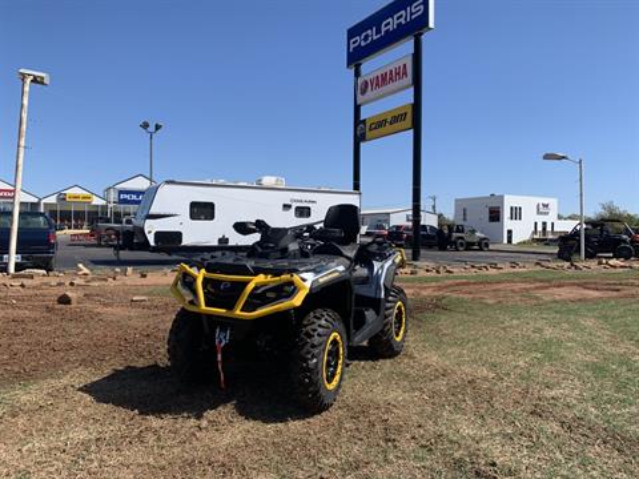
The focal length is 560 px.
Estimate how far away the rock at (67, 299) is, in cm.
793.8
